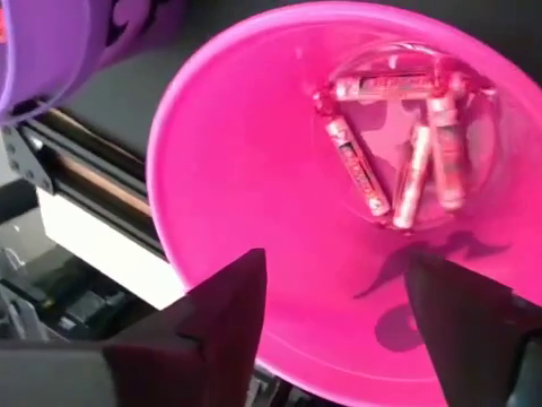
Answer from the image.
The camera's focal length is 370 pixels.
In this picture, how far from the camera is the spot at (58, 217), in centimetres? Roughly 41.9 centimetres from the viewpoint.
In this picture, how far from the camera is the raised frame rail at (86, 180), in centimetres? Roughly 35.4 centimetres from the viewpoint.
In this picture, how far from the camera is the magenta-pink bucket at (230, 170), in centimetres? Roughly 16.7 centimetres from the viewpoint.
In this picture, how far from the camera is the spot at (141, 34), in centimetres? Roughly 22.0 centimetres from the viewpoint.
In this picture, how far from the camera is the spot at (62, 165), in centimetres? Roughly 35.8 centimetres from the viewpoint.
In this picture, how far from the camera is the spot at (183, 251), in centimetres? Roughly 15.9 centimetres from the viewpoint.
